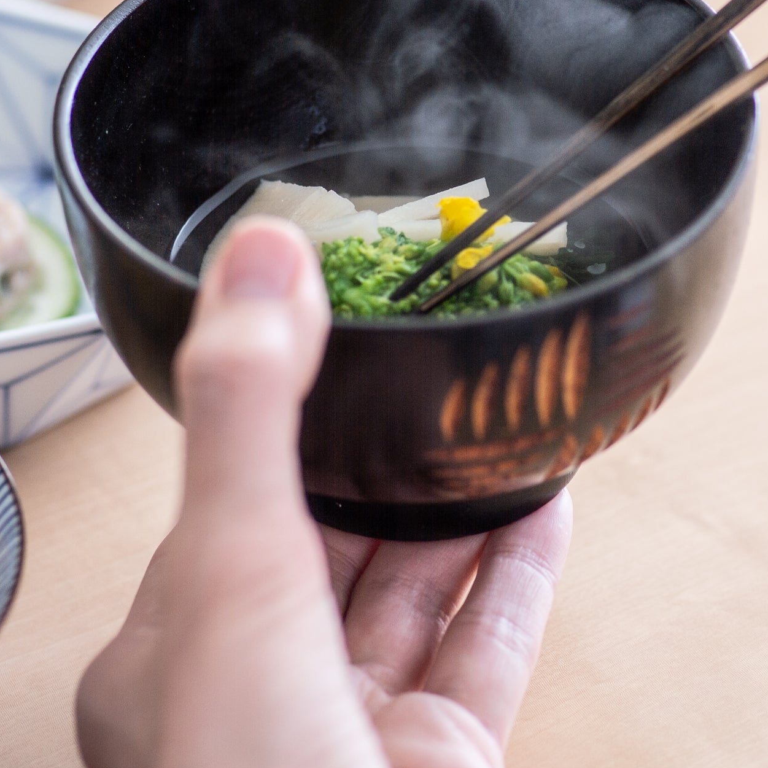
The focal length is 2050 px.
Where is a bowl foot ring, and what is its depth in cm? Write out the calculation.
Location: (431, 512)
Opposite edges: (318, 522), (571, 477)
Span in pixels = √((571 − 318)² + (522 − 477)²) = 257 px
True span ≈ 4.2 cm
Depth = focal length × true span ÷ span in pixels = 2050 × 4.2 ÷ 257 = 33.5 cm
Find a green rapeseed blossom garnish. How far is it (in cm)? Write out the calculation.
Location: (404, 256)
Opposite edges: (321, 269), (566, 283)
Span in pixels = √((566 − 321)² + (283 − 269)²) = 245 px
True span ≈ 4.0 cm
Depth = focal length × true span ÷ span in pixels = 2050 × 4.0 ÷ 245 = 33.5 cm
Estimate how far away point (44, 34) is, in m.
0.474
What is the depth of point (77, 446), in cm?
40.0
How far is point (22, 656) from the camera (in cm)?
35.9
